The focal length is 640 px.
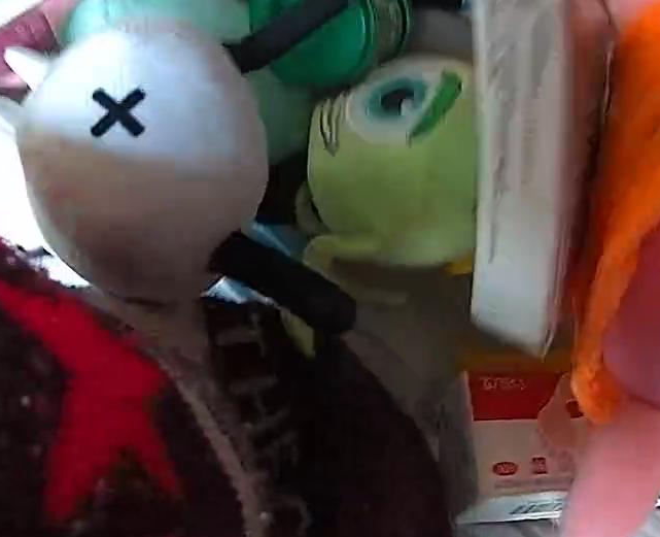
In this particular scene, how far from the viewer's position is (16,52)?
0.172 meters

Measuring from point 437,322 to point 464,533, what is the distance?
65 millimetres

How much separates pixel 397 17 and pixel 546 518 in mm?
160

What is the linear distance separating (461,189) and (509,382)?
59 mm

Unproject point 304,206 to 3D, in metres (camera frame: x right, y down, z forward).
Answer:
(-0.007, -0.018, 0.188)

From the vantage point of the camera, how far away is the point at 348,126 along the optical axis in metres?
0.173

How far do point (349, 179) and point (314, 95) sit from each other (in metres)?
0.033

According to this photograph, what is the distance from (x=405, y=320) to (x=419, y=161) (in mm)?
55

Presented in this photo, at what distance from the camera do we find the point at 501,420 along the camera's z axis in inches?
6.86

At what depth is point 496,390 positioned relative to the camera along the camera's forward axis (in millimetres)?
180

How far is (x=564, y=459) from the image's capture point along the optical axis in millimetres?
169

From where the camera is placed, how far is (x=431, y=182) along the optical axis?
0.166m

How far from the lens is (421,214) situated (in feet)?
0.550

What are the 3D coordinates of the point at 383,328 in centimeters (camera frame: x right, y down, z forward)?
(1.7, 1.8, 19.4)

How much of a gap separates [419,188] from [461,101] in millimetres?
27

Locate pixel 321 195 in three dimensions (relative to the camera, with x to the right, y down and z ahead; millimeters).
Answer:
(-2, -20, 176)

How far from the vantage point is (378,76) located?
0.179 meters

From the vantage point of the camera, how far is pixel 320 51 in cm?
17.7
